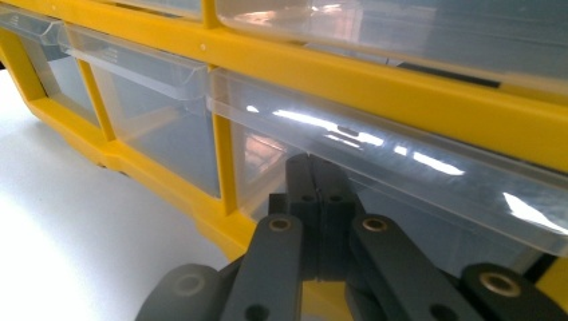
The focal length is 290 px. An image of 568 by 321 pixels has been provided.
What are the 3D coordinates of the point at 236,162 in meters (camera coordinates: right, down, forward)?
(-0.022, 0.001, 0.138)

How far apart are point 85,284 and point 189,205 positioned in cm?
6.4

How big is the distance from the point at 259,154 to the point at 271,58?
4.9 centimetres

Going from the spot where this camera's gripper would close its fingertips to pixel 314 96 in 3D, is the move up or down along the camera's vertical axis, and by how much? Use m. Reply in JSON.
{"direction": "up", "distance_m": 0.026}

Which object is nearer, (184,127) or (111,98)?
(184,127)

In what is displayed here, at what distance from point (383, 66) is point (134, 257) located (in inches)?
6.29

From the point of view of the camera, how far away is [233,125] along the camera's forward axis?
0.412 feet

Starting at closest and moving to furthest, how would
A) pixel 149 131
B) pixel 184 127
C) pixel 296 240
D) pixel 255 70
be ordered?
pixel 296 240 → pixel 255 70 → pixel 184 127 → pixel 149 131

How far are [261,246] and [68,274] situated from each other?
14.5 cm

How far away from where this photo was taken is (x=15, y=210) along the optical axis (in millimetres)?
187

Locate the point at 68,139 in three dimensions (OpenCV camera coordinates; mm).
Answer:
(-177, -17, 238)

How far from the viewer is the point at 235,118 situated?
0.111 m

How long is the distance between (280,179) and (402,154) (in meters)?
0.052

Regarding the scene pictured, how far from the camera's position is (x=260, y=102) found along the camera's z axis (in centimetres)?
10.2

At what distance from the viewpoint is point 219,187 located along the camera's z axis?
161 millimetres

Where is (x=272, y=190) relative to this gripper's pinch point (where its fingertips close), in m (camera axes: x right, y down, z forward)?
(-0.014, 0.008, 0.023)

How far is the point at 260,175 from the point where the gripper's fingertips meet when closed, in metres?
0.030

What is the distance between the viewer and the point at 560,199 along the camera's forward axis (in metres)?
0.062

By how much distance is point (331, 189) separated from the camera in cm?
8.5

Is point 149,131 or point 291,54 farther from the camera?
point 149,131

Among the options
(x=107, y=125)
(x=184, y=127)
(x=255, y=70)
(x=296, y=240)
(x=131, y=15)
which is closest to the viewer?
(x=296, y=240)

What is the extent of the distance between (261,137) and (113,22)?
90 mm

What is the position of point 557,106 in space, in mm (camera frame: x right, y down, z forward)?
(55, -11, 58)

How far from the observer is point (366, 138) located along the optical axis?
0.084 meters

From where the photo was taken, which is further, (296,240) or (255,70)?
(255,70)

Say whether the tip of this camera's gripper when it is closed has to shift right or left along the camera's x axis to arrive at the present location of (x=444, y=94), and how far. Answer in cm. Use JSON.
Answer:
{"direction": "right", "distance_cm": 2.8}

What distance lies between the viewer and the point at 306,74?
0.085 metres
